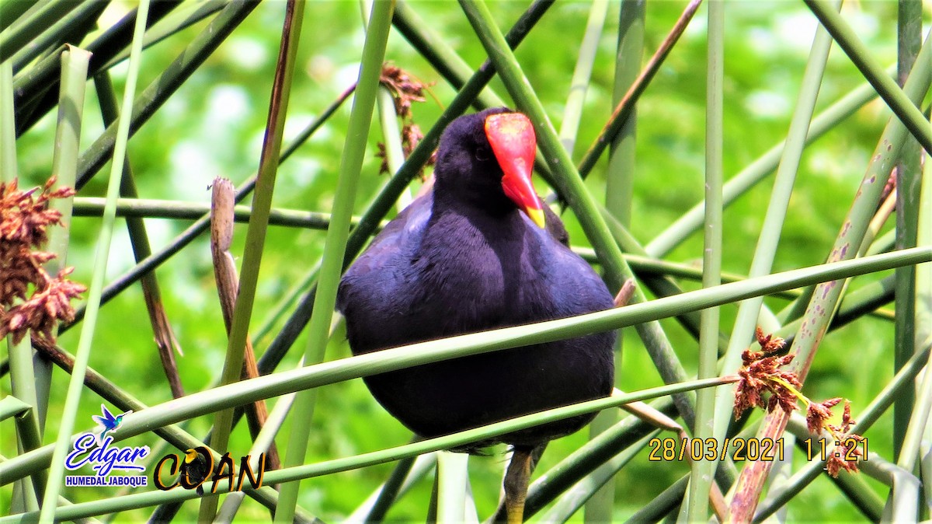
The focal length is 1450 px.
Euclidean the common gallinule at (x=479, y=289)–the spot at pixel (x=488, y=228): 3 cm
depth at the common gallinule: 59 cm
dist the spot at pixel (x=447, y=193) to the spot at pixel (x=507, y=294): 5 cm
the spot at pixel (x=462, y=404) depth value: 61 cm
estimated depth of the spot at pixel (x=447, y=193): 61 cm
